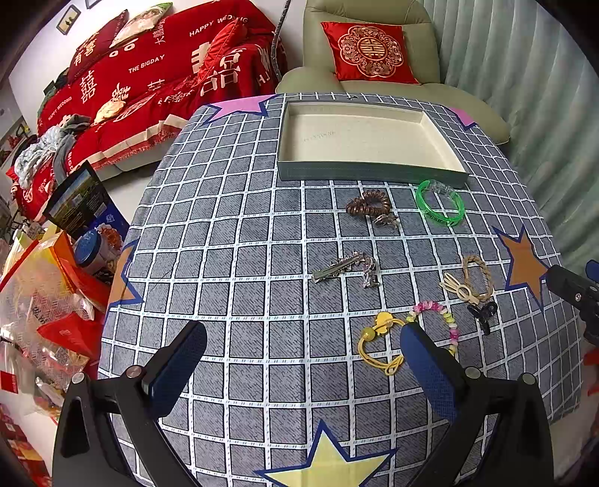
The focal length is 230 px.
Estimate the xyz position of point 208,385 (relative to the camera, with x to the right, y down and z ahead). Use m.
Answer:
(-0.092, 0.127, 0.189)

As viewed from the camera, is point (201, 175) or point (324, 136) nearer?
point (201, 175)

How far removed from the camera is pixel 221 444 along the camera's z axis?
158 mm

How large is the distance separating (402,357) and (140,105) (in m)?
1.443

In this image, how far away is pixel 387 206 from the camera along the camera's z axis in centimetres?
27.0

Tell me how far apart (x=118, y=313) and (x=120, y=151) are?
1.190 metres

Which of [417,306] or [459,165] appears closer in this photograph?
[417,306]

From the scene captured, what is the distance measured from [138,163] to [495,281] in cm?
153.2

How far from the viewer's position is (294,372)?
0.639 feet

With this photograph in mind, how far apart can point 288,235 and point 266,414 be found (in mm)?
193

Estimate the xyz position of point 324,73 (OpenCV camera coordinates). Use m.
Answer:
(0.093, -0.767, 0.743)

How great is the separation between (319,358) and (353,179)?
0.771 ft

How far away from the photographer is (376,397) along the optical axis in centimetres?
17.8

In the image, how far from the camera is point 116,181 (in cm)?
116.8

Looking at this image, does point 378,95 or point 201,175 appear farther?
point 378,95

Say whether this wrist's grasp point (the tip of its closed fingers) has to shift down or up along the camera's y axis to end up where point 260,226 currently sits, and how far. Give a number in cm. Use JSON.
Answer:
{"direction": "up", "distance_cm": 7.1}

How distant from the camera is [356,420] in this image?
16.9 cm

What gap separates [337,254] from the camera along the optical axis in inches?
9.90

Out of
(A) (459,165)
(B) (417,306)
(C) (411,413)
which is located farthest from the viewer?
(A) (459,165)

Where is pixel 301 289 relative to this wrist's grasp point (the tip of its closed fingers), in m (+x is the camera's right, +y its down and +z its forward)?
(-0.001, -0.001, 0.104)

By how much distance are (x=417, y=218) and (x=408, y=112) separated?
28.1 centimetres

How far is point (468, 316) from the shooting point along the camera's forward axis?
20.7 centimetres

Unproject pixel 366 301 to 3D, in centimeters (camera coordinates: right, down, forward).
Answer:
(6.5, 4.5, 22.5)

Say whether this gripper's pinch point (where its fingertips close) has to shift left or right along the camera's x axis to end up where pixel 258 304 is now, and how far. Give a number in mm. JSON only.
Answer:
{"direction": "left", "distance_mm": 45}

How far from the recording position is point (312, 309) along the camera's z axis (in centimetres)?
22.4

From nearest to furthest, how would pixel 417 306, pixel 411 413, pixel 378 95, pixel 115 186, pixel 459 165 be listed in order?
pixel 411 413 < pixel 417 306 < pixel 459 165 < pixel 378 95 < pixel 115 186

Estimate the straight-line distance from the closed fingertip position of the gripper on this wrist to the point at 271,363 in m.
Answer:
0.100
